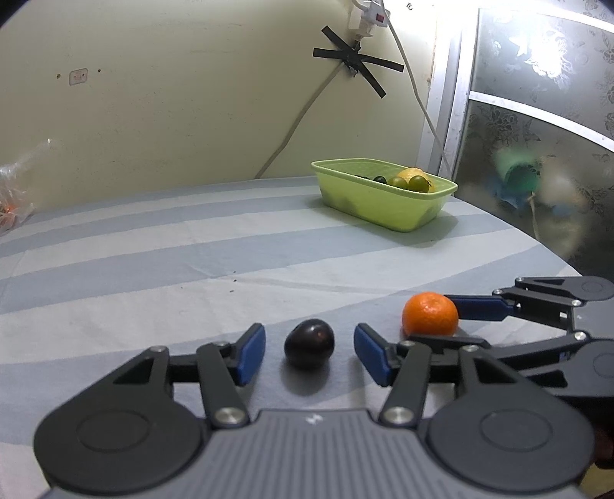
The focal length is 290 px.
Estimate how far from the lens the spot at (x=495, y=193) is.
A: 0.150m B: 0.294m C: 0.077m D: 0.575m
D: 0.575m
Estimate depth: the spot at (x=158, y=263).
A: 0.115m B: 0.224m
B: 0.224m
I'd like the distance from the camera to the spot at (x=202, y=261).
A: 0.410m B: 0.234m
B: 0.234m
